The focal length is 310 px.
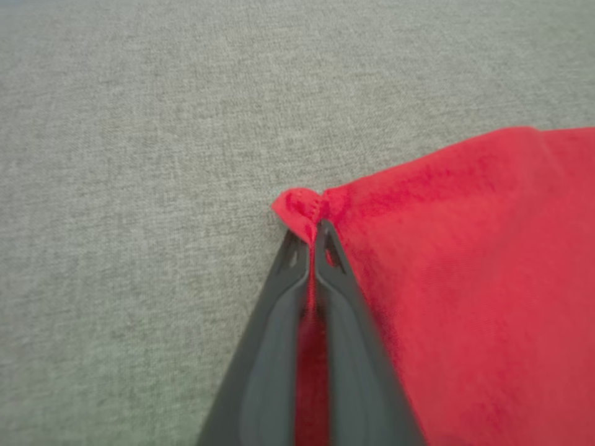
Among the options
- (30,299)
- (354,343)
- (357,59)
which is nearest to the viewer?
(354,343)

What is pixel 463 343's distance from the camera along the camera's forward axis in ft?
0.279

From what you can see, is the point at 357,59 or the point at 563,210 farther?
the point at 357,59

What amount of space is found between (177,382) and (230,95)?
102mm

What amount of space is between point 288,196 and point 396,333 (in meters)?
0.052

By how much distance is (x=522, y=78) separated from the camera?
0.131 meters

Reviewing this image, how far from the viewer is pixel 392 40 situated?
140 mm

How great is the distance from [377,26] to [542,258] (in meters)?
0.125

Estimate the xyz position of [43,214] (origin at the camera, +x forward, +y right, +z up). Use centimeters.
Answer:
(9.7, -8.2, 0.3)

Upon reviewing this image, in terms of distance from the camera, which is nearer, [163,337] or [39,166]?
[163,337]

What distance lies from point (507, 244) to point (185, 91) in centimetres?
13.1

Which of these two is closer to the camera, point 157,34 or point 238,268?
point 238,268

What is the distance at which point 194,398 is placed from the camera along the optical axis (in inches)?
3.10

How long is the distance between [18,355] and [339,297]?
89 millimetres

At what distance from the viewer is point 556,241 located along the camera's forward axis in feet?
0.321

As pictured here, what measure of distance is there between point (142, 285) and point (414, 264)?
0.268ft

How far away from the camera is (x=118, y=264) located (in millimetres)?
91

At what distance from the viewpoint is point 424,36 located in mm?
142

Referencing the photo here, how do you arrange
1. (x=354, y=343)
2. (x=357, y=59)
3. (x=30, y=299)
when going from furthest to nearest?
(x=357, y=59) > (x=30, y=299) > (x=354, y=343)

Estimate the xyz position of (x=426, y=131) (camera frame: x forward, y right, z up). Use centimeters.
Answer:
(11.5, 5.0, 3.6)

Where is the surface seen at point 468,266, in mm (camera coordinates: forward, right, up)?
(93, 53, -14)

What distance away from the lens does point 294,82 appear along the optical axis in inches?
4.88

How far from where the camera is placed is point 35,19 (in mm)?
144
